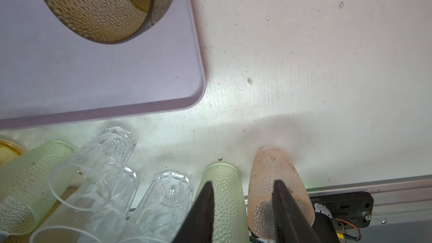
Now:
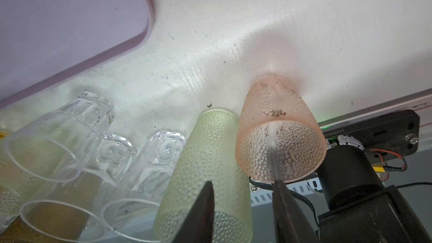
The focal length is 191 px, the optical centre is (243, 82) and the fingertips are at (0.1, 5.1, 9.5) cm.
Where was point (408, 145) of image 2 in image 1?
[363, 220]
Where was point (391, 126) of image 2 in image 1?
[353, 202]
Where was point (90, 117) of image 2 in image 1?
[119, 152]
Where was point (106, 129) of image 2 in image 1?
[125, 163]
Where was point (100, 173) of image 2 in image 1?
[111, 204]
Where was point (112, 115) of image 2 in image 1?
[133, 151]
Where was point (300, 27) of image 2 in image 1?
[304, 121]
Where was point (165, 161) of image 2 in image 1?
[170, 201]
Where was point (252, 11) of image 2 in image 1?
[275, 103]
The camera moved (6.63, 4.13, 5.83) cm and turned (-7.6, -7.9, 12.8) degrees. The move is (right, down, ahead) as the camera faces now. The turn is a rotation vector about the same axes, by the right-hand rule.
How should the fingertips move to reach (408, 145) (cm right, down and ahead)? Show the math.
Same point in image 1: (363, 220)
Lens distortion: small, but non-square pixels can throw off triangulation
Depth ≈ 24.9 cm
Right of the camera ≈ 21.6 cm
Down from the camera ≈ 7.7 cm
From the fingertips = (right, down, depth) - fingertips = (21.6, 7.7, 24.9) - (0.1, 5.1, 9.5) = (21.5, 2.6, 15.4) cm
Would closing now pinch that exact spot? no
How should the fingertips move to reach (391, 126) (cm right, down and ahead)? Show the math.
Same point in image 1: (353, 202)
Lens distortion: small, but non-square pixels can throw off triangulation
Depth ≈ 23.3 cm
Right of the camera ≈ 18.1 cm
Down from the camera ≈ 4.9 cm
From the fingertips = (right, down, depth) - fingertips = (18.1, 4.9, 23.3) - (0.1, 5.1, 9.5) = (18.0, -0.2, 13.8) cm
Would closing now pinch that exact spot? no
